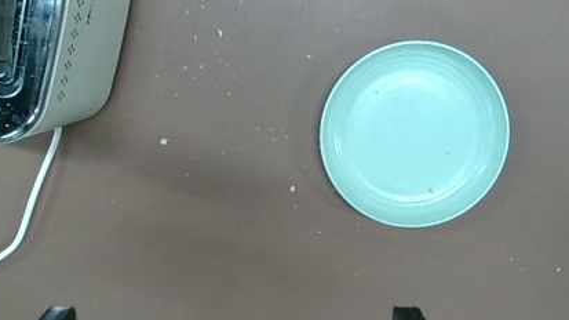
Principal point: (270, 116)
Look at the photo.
Q1. pos of the toaster relative to cam, x right, y up, z backward, in inches
A1. (-7.4, 1.5, -16.0)

